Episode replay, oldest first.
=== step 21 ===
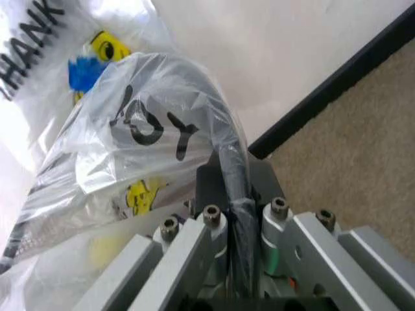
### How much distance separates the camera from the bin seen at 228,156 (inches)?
Roughly 4.3 inches.

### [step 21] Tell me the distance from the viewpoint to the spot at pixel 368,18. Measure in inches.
Roughly 14.7 inches.

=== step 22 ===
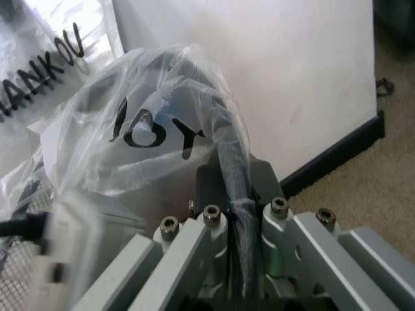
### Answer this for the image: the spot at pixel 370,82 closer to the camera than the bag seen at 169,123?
No.

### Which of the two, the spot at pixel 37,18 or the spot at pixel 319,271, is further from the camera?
The spot at pixel 37,18.

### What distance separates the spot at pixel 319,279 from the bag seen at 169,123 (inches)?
Roughly 3.9 inches.

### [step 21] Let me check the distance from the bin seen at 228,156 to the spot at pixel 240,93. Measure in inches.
Roughly 13.1 inches.

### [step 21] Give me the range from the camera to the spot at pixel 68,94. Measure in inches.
Roughly 12.5 inches.

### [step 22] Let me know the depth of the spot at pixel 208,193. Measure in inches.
Roughly 4.2 inches.

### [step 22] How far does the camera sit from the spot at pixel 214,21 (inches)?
Roughly 13.4 inches.

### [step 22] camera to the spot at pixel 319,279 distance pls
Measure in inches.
Roughly 2.7 inches.

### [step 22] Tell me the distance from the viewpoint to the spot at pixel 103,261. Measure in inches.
Roughly 3.3 inches.

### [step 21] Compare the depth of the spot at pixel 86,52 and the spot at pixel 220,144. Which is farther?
The spot at pixel 86,52.

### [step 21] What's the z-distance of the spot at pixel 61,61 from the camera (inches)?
Roughly 11.9 inches.

